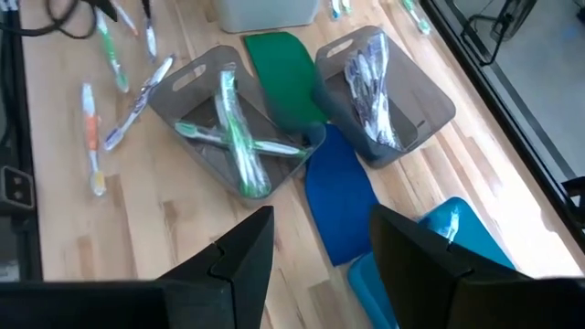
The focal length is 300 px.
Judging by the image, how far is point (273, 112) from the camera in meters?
0.45

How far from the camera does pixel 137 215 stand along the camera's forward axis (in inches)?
14.89

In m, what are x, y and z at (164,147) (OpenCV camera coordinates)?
(-0.189, -0.023, 0.418)

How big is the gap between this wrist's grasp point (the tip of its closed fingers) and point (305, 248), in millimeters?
306

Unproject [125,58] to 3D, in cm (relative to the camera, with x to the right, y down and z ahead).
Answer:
(-27.1, -16.7, 46.3)

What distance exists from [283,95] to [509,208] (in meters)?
0.41

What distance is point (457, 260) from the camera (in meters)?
0.06

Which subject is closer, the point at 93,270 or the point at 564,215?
the point at 93,270

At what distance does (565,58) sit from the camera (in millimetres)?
2054

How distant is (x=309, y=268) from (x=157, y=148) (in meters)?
0.27

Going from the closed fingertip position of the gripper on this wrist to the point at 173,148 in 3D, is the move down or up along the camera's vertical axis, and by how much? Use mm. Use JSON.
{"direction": "up", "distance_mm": 41}

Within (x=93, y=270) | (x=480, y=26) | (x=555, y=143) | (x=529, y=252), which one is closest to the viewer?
(x=93, y=270)

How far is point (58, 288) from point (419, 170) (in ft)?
1.63

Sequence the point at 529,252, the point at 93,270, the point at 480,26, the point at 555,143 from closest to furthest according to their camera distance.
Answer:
1. the point at 93,270
2. the point at 529,252
3. the point at 555,143
4. the point at 480,26

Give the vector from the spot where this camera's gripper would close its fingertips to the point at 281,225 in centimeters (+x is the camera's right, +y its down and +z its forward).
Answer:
(-3.4, 6.5, 29.7)

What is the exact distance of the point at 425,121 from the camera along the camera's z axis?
19.25 inches

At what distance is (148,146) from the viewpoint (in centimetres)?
41.5

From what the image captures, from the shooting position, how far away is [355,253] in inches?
15.94

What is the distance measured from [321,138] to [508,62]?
2.16 metres

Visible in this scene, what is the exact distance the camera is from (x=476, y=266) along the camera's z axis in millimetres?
62

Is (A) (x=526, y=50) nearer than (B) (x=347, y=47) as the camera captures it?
No

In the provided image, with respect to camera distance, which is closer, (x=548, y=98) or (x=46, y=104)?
(x=46, y=104)

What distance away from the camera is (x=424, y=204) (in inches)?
17.97

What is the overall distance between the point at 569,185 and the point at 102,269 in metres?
0.73

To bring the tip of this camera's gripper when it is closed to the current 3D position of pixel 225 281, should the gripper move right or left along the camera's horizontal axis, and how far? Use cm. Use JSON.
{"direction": "left", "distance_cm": 2.5}

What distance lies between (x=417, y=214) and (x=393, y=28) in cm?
37.8

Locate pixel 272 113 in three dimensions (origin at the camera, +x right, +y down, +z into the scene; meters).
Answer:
(-0.039, -0.077, 0.458)
